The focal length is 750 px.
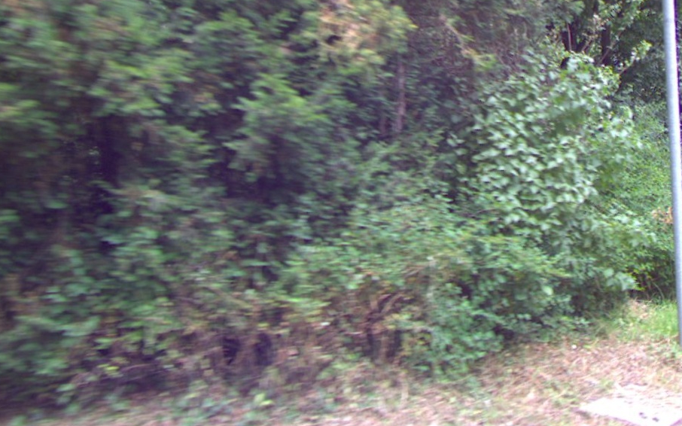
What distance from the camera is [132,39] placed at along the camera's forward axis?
345 centimetres

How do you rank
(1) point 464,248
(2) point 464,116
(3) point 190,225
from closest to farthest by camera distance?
(3) point 190,225, (1) point 464,248, (2) point 464,116

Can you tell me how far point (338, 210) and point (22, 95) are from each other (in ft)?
6.49

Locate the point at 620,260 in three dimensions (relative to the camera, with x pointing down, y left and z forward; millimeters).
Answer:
(376, -2342, 6363)

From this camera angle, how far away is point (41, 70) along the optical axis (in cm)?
328

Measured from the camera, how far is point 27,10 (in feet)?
10.8

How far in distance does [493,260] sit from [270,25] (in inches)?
80.5

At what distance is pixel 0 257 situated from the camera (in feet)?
11.9

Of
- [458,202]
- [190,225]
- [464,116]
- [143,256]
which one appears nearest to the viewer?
[143,256]

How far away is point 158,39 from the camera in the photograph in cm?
379

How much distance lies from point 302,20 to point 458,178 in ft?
7.02

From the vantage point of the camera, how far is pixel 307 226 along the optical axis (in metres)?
4.12

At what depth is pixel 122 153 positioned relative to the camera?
4.27 meters

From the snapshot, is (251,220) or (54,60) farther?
(251,220)

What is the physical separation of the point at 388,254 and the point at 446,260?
509 millimetres

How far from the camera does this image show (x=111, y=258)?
12.6 feet

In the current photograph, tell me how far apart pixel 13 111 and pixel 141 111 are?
561mm

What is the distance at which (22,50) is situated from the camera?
3280 mm

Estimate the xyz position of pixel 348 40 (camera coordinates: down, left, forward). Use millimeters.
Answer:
(-866, -40, 3855)

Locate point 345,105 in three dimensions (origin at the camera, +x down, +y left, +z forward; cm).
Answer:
(-62, -3, 449)

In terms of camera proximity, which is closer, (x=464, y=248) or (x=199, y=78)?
(x=199, y=78)

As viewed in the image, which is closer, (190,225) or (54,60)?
(54,60)

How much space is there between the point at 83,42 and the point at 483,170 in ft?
9.77
